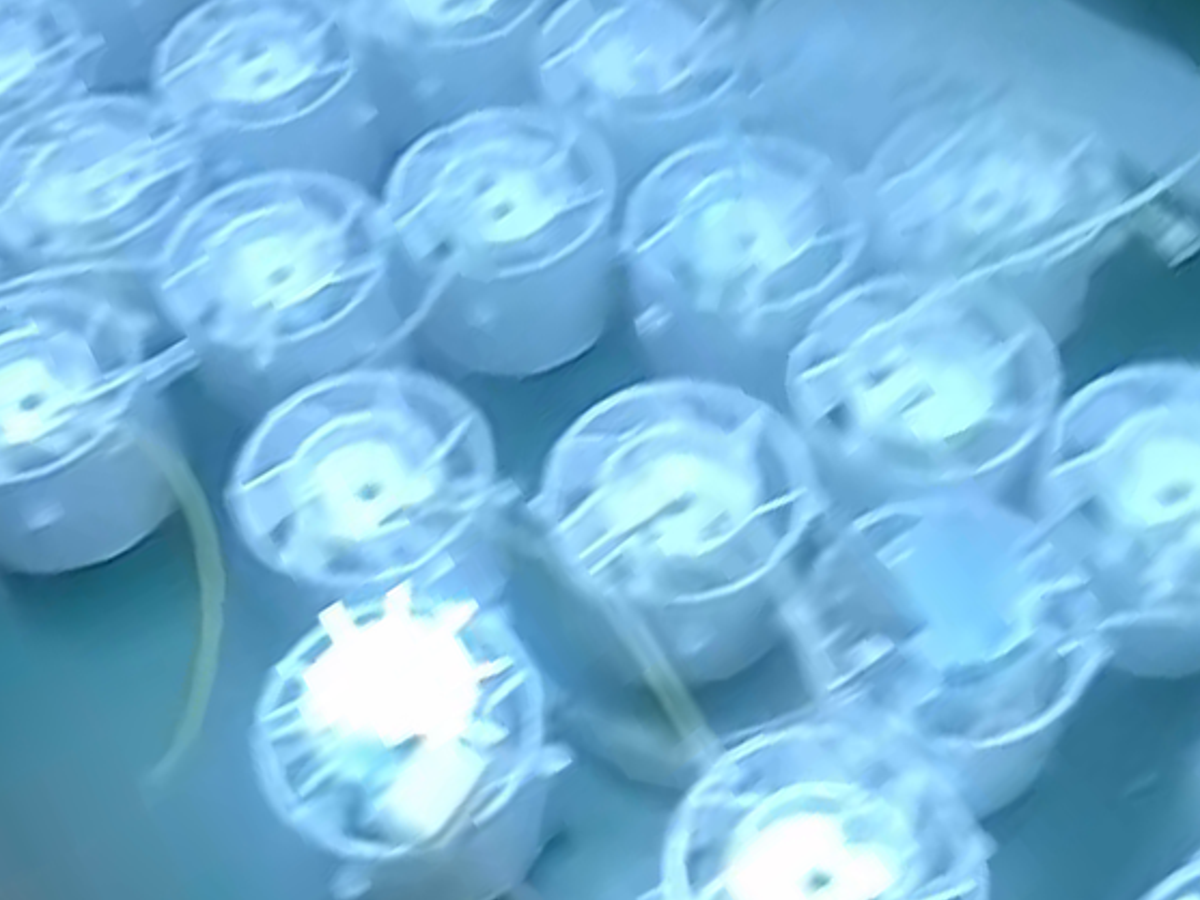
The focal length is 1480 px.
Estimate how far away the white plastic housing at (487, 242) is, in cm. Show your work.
Opposite edges: (503, 108), (503, 378)
Real size ≈ 6.0 cm
Size in the image = 378 − 108 = 270 px
Distance from the camera = focal length × real size / size in the image = 1480 × 6.0 / 270 = 32.9 cm
